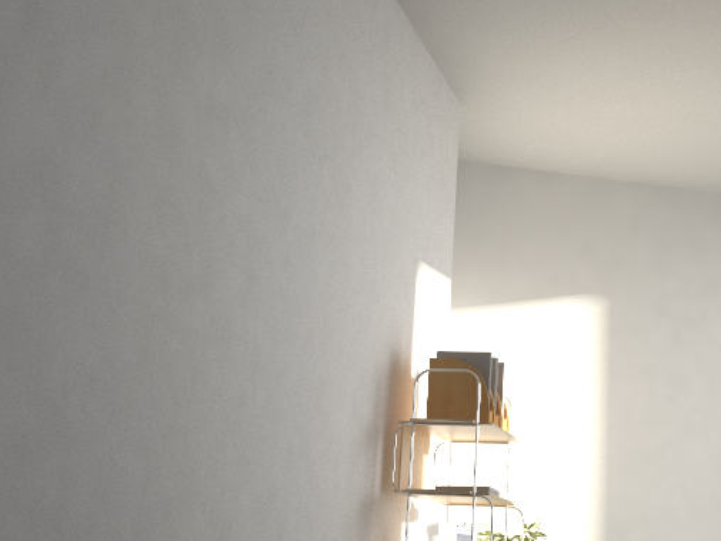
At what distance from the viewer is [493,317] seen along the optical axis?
6568 millimetres

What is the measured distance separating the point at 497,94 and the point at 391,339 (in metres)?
1.53

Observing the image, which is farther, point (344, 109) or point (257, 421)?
point (344, 109)

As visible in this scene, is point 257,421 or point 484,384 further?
point 484,384

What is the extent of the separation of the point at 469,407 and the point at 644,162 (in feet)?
7.74

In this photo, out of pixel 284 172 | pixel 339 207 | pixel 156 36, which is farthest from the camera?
pixel 339 207

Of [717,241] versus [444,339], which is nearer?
[444,339]

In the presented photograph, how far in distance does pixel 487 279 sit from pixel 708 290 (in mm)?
1249

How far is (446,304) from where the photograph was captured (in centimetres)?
564

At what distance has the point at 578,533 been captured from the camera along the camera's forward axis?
21.0 ft

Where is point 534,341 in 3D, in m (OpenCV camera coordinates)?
(0.91, 0.37, 6.58)

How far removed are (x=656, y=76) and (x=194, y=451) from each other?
122 inches

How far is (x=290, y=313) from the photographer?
3.80m

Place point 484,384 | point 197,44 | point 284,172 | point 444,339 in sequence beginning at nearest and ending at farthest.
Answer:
1. point 197,44
2. point 284,172
3. point 484,384
4. point 444,339

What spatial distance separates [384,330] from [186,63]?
183cm

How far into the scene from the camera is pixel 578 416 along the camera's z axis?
6.53m

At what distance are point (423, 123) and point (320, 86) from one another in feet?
4.20

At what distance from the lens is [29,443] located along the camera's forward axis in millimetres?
2478

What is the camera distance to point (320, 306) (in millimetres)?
4055

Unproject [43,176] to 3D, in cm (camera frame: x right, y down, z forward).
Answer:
(-62, -19, 252)

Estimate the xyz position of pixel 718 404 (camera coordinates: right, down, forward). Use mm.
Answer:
(1911, 717, 6672)

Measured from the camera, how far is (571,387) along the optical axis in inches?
258

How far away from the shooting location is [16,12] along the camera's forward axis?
2431 mm
